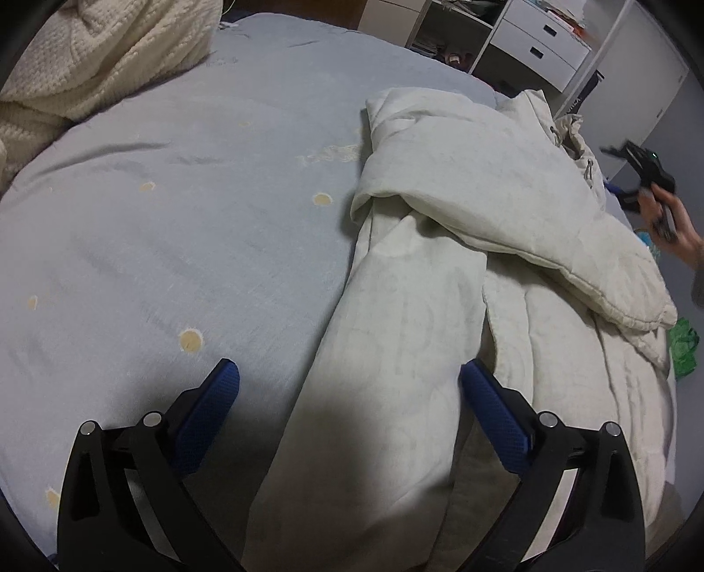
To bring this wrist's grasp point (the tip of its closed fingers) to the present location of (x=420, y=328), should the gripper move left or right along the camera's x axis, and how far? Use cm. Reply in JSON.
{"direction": "right", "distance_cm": 2.4}

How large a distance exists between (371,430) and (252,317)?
0.071 m

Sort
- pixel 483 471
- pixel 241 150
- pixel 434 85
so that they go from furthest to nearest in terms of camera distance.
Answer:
pixel 434 85 > pixel 241 150 > pixel 483 471

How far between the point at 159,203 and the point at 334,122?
0.566ft

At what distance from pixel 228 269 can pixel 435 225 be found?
10.4cm

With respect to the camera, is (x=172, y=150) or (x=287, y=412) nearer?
(x=287, y=412)

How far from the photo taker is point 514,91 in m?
1.222

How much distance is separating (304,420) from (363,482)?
0.027m

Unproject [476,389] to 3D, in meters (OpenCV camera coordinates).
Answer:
(0.046, 0.037, 0.087)

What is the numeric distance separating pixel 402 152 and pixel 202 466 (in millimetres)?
178

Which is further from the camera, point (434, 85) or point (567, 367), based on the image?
point (434, 85)

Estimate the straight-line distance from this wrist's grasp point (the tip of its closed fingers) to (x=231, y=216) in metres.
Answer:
0.101

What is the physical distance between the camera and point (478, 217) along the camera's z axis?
0.117 meters

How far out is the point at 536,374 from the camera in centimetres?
10.4

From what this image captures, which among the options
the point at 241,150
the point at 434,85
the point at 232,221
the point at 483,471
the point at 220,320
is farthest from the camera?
the point at 434,85

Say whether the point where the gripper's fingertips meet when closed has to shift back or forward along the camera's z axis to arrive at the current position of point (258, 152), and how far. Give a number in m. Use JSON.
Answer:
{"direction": "forward", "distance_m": 0.041}

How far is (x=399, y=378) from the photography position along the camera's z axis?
81 mm

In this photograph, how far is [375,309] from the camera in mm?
92

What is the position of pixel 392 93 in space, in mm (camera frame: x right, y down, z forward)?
(37, -179, 200)

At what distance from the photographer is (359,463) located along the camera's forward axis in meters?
0.067

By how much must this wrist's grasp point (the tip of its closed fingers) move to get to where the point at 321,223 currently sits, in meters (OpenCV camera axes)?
(-0.017, -0.072, 0.020)

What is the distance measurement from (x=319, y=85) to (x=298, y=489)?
38.9cm

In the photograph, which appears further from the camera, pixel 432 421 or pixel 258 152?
pixel 258 152

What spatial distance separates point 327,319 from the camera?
123 millimetres

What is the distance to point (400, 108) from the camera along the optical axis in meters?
0.178

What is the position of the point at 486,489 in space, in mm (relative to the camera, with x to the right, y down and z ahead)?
(51, 76, 70)

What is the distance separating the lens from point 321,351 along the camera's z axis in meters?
0.086
